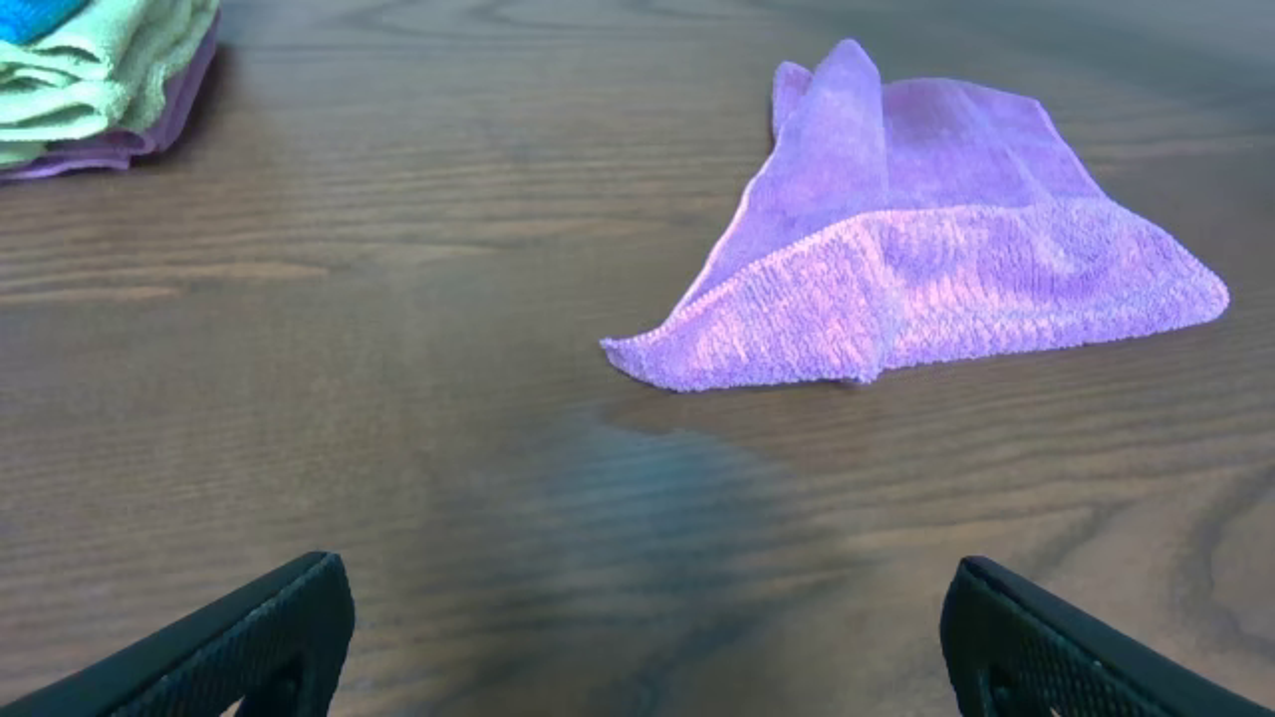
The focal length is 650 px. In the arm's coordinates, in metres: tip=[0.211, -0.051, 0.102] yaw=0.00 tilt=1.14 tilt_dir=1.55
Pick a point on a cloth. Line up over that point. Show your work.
Cloth: at (927, 245)
Spot straight below the gripper: below the image
Gap right in the image ≈ 0.117 m
Gap up in the image ≈ 0.165 m
Image right, in the arm's axes = (cos(yaw), sin(yaw)) = (cos(0.00), sin(0.00)) = (1.000, 0.000)
Image up, in the arm's axes = (-sin(yaw), cos(yaw)) = (0.000, 1.000)
Move = gap right × image right + gap up × image up = 0.117 × (1.000, 0.000) + 0.165 × (0.000, 1.000) = (0.117, 0.165) m
New position = tip + move = (0.211, -0.051) + (0.117, 0.165) = (0.328, 0.114) m
Length of the move = √(0.117² + 0.165²) = 0.202 m
Lined up to begin with (within 0.02 m)? 0.202 ≥ 0.02, so no
